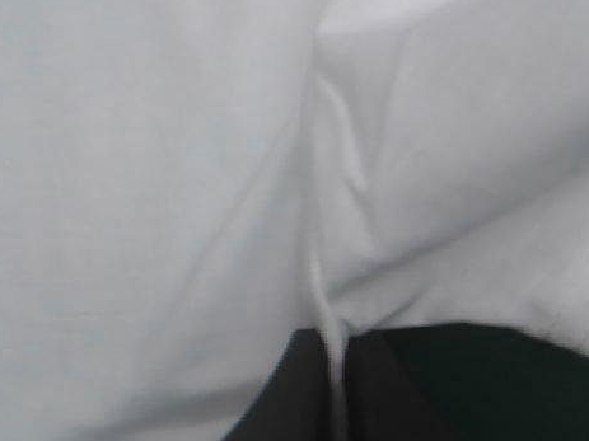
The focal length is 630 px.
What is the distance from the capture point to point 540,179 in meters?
0.12

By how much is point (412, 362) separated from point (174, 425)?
0.06m

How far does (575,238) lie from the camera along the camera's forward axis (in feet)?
0.39

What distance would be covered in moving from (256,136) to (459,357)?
0.06 meters

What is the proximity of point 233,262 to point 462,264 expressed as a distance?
49mm

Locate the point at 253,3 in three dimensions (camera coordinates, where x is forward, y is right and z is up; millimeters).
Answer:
(140, -9, 49)

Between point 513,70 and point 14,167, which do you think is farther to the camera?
point 14,167

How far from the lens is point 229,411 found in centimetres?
14.6

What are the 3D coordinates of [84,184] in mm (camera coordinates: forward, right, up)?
(158, -51, 9)

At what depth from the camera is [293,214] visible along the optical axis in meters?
0.14

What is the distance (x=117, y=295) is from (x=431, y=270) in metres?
0.07

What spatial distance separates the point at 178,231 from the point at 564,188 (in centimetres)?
8.4

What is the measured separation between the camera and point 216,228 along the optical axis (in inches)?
5.63

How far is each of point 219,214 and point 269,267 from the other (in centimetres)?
1.7

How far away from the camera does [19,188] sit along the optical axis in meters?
0.16

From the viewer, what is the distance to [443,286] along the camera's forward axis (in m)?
0.13

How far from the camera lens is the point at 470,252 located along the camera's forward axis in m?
0.13

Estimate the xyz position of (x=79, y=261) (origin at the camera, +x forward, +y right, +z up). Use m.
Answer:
(0.158, -0.053, -0.010)

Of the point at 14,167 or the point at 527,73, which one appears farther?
the point at 14,167

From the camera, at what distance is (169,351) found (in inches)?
5.71
